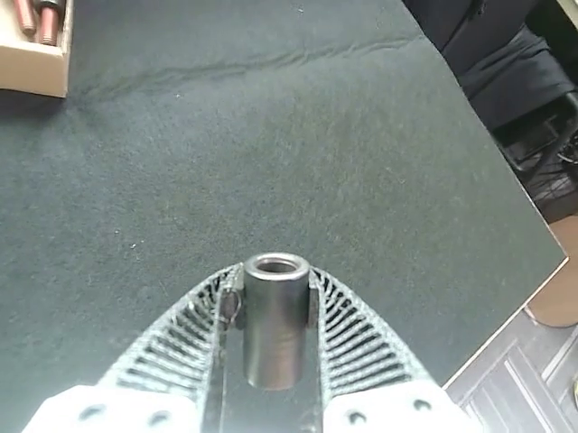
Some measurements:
From the image, the width of the sleeve at <273, 335> is estimated at 1.9 cm.
From one end to the other, the sleeve at <273, 335> is roughly 4.3 cm.
